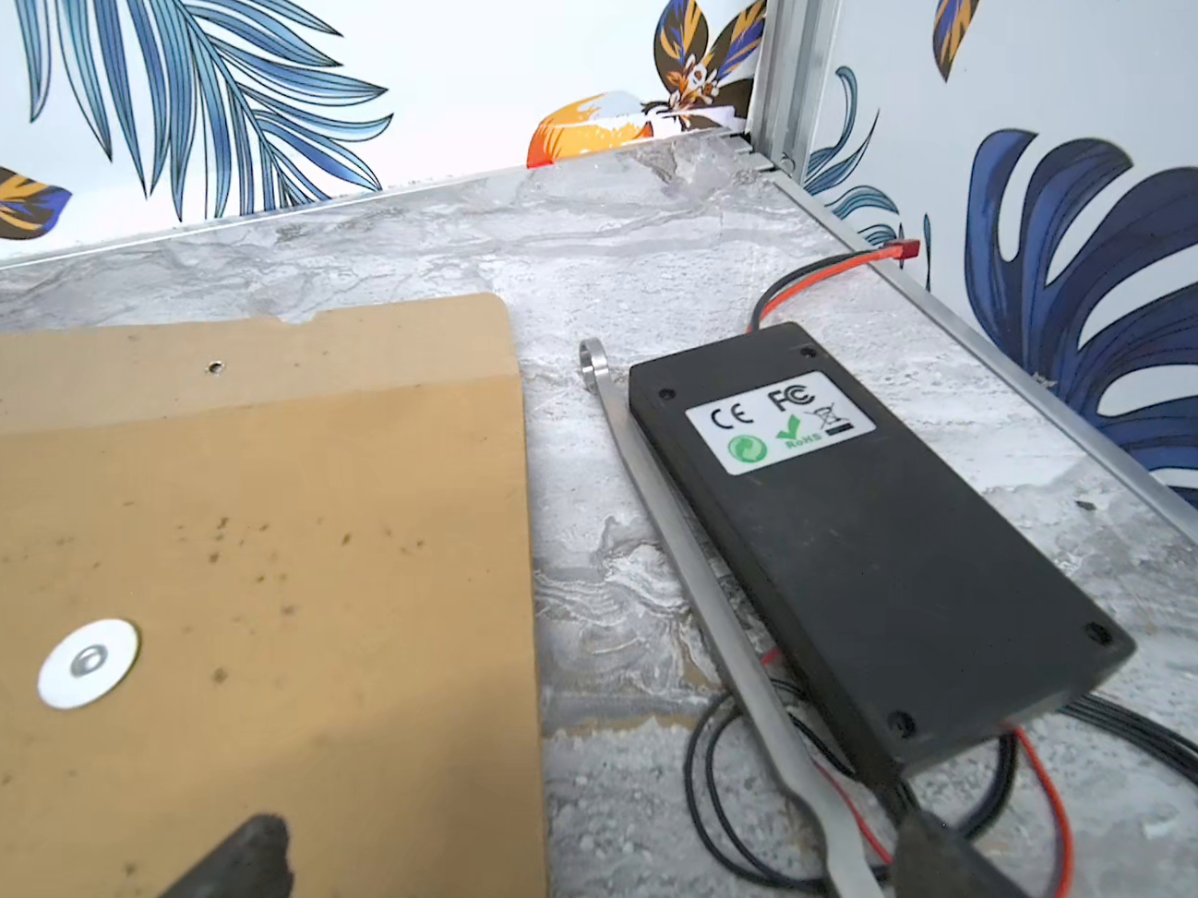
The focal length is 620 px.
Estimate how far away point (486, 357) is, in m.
0.265
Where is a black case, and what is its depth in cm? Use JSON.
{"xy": [940, 634], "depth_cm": 15.5}
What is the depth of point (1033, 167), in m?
0.273
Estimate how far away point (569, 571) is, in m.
0.195
